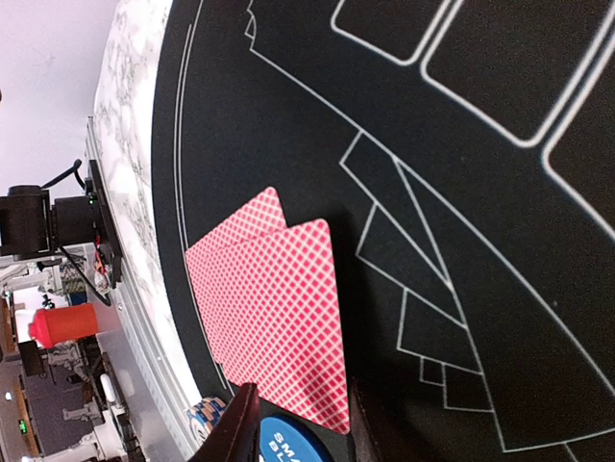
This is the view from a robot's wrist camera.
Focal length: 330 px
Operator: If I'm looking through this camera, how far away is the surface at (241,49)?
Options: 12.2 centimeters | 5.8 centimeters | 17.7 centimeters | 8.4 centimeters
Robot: 12.2 centimeters
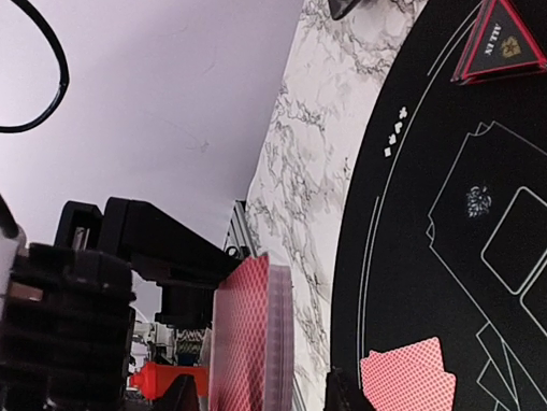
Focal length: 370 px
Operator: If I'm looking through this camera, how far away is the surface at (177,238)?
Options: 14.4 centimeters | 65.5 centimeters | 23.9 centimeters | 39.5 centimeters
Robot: 14.4 centimeters
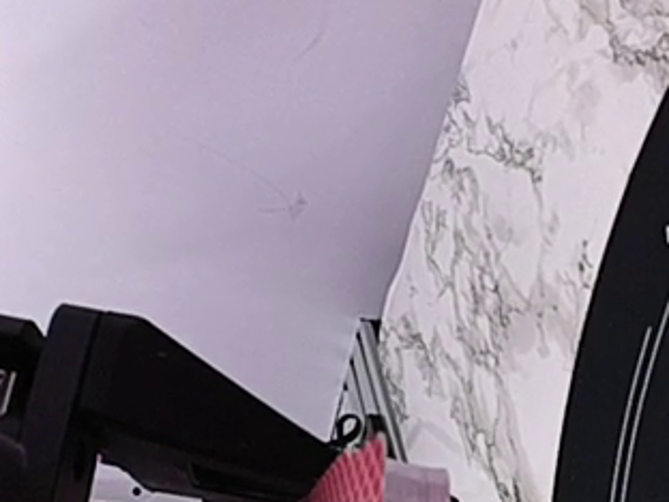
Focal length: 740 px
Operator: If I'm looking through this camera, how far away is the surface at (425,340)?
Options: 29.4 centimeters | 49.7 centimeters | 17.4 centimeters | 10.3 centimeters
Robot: 49.7 centimeters
